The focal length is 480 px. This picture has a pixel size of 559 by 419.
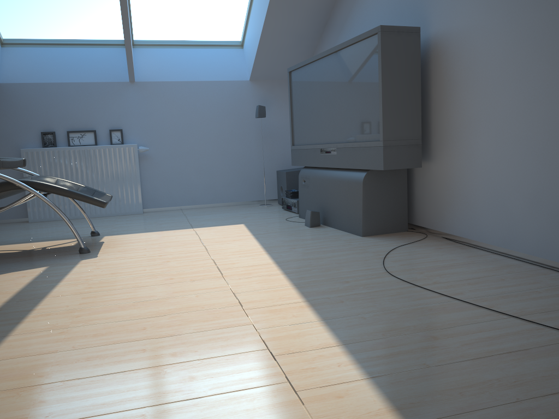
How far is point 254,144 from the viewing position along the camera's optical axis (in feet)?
19.5

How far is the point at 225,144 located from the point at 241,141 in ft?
0.65

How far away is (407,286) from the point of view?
2.30 metres

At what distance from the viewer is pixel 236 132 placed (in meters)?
5.87

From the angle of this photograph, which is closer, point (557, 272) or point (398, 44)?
point (557, 272)

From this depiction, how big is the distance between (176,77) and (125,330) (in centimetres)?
430

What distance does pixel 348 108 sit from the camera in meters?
3.70

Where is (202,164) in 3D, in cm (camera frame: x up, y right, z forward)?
(54, -92, 580)

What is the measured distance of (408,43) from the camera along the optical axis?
3.25 m

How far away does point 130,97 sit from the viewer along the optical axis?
5.51 metres

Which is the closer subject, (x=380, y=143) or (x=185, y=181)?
(x=380, y=143)

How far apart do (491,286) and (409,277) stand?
1.24 ft

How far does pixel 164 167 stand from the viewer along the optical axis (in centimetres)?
569

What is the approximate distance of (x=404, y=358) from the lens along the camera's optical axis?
5.02ft

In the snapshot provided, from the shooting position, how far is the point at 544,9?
7.85ft

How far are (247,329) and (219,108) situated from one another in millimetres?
4317

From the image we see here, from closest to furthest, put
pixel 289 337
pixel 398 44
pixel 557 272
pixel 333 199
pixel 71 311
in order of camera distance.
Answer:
1. pixel 289 337
2. pixel 71 311
3. pixel 557 272
4. pixel 398 44
5. pixel 333 199

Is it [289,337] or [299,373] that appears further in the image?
[289,337]

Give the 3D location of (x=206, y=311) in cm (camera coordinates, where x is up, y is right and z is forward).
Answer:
(-44, -31, 208)

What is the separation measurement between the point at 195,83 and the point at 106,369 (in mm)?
4598

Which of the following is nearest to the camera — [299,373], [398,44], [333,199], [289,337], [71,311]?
[299,373]

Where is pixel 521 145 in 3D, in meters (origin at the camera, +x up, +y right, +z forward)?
(0.35, 1.30, 2.62)

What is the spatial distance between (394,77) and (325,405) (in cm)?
250
